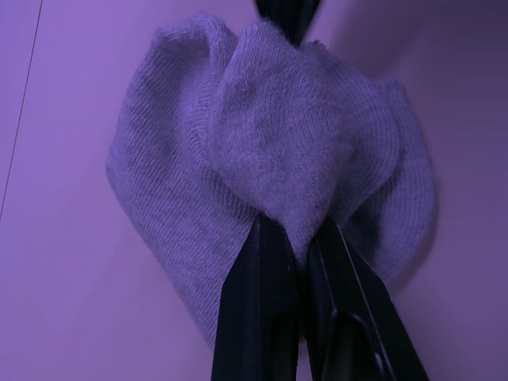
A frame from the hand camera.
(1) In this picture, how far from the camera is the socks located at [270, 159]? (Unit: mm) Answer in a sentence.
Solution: The camera is separated from the socks located at [270, 159] by 78 millimetres.
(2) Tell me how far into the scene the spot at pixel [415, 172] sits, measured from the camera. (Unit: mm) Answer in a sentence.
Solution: The photo places the spot at pixel [415, 172] at a depth of 88 millimetres.
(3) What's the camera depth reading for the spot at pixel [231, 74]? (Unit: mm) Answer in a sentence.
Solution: From the viewpoint of this photo, the spot at pixel [231, 74] is 82 millimetres away.
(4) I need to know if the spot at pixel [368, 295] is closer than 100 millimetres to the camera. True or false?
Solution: true
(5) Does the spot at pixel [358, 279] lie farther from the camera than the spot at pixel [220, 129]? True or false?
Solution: false
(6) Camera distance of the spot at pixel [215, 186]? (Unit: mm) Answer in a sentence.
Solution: The z-distance from the camera to the spot at pixel [215, 186] is 98 millimetres.
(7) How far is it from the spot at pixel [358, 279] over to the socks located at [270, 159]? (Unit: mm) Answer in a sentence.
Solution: The actual distance between the spot at pixel [358, 279] and the socks located at [270, 159] is close to 34 millimetres.
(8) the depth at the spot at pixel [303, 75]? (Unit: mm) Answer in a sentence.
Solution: The distance between the lens and the spot at pixel [303, 75] is 78 millimetres.
